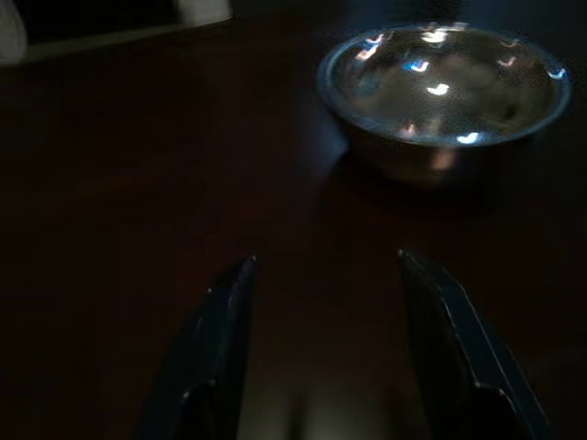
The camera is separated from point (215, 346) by 71 mm.
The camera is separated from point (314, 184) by 281 mm.
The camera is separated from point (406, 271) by 101 mm.
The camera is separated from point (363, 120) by 235 mm.
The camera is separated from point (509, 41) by 266 mm.
